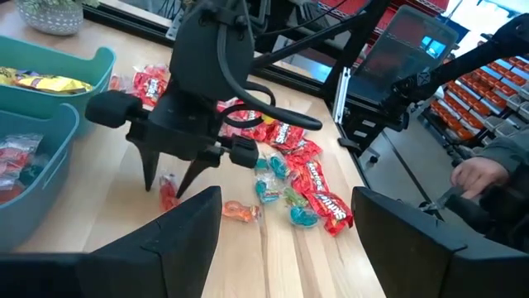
Prompt: To push the dark teal bin at pixel x=25, y=211 off the nearer of the photo's left and right edges, which side of it do I poke, right or left?
Response: right

Prompt: Coming at the red candy at pixel x=327, y=204 from the side nearest the gripper: is that from the right or left in the image?
Response: left

Prompt: Swinging the camera to the left, is the dark teal bin at pixel x=25, y=211 lost from view later or earlier than the middle of the current shot?
Response: later

Prompt: After mirroring the image top-to-bottom, on which side of the gripper, right or left, would the red candy at pixel x=327, y=204 sit?
Response: right

